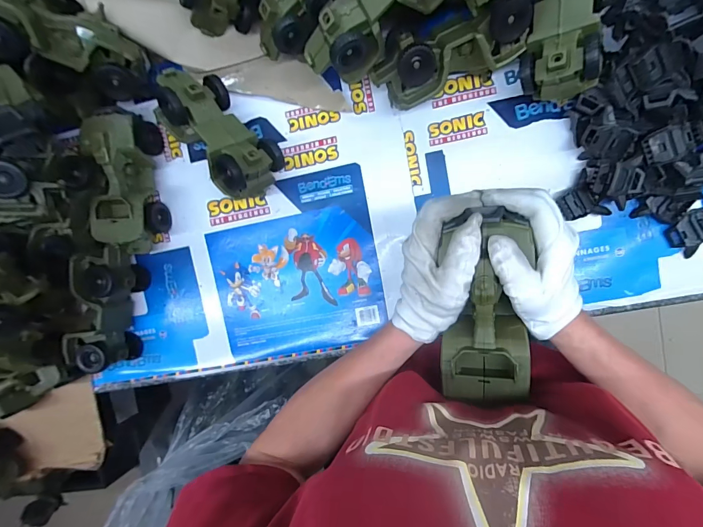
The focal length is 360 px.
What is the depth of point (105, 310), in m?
0.52
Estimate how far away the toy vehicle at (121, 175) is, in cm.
52.7
